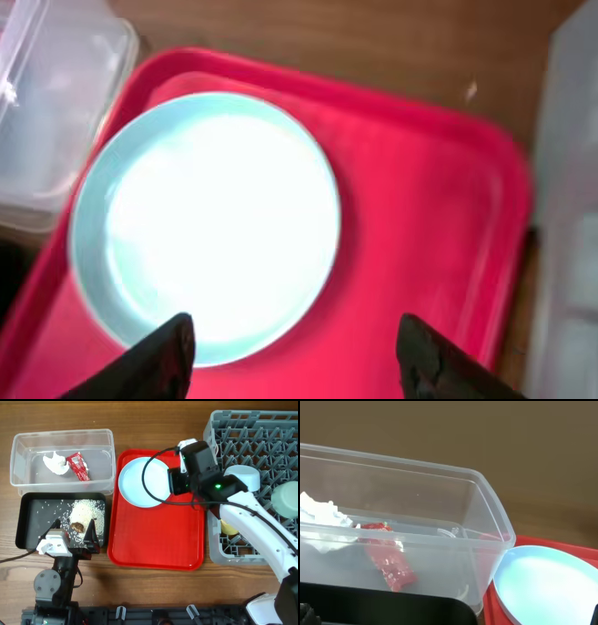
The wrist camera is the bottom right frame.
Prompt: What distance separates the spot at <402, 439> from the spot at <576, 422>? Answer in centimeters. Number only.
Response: 35.5

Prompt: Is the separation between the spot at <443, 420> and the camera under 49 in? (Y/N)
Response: Y

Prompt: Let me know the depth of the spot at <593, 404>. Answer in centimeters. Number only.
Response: 55.3

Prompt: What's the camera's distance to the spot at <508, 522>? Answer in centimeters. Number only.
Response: 30.0

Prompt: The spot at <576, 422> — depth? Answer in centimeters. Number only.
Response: 57.0

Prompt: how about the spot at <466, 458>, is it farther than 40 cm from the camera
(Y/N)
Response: Y

